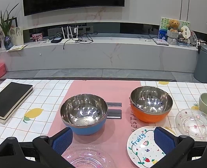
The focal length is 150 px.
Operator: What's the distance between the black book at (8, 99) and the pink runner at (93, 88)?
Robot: About 36.6 cm.
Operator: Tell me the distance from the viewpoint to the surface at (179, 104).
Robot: About 50.7 cm.
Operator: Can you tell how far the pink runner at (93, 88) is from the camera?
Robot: About 61.0 cm.
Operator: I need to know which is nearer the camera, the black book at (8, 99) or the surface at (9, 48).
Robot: The black book at (8, 99).
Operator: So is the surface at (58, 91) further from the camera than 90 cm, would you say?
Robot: No.
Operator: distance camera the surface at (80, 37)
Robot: About 171.9 cm.
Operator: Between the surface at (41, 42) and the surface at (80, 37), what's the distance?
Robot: About 53.1 cm.
